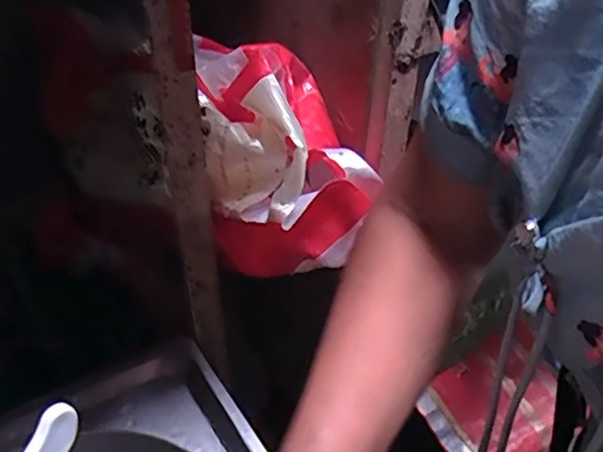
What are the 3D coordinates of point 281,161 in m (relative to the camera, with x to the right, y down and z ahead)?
(-0.015, -0.047, 0.451)

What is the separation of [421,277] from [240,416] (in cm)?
18.9

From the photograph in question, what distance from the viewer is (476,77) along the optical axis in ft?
0.988

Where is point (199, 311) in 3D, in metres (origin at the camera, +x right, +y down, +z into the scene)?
(-0.084, 0.071, 0.505)

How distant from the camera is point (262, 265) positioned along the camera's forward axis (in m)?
0.491

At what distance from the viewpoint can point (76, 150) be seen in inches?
20.52

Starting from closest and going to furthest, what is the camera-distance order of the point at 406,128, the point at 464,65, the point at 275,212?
the point at 464,65
the point at 275,212
the point at 406,128

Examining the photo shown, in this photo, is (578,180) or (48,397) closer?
(578,180)

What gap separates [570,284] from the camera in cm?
25.8

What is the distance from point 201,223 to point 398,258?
0.556 feet

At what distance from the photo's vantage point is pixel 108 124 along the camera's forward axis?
1.788 feet

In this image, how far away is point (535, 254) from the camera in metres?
0.270

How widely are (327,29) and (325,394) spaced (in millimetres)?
292

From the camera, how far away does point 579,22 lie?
0.774 feet

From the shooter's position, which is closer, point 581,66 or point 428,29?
point 581,66

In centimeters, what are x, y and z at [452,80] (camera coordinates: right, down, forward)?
(7.6, -7.3, 30.8)

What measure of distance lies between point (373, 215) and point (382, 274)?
4.3 cm

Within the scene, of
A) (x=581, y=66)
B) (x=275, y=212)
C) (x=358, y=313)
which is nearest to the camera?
(x=581, y=66)

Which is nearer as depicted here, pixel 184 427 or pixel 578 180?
pixel 578 180

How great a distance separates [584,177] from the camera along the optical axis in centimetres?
24.9

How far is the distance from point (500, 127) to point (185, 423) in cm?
31.4

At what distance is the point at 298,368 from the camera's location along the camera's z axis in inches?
28.38
